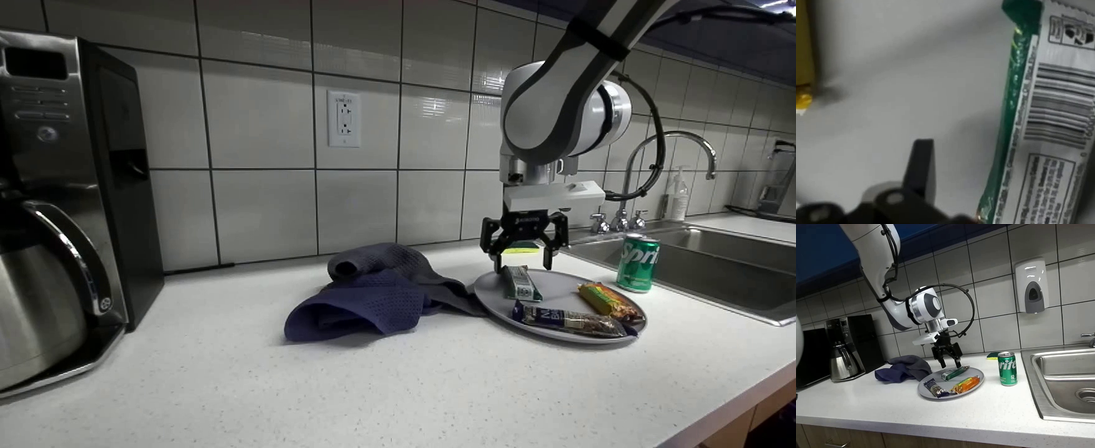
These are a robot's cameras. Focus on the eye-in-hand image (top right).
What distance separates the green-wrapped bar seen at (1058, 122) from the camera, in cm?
16.7 cm
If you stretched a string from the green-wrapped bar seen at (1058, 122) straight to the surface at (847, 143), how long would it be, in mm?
106 mm
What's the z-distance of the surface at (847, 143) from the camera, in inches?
8.5 in
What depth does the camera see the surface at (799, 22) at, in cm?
17.8 cm
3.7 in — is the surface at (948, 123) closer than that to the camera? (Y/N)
N
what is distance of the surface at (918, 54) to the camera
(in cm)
18.9 cm
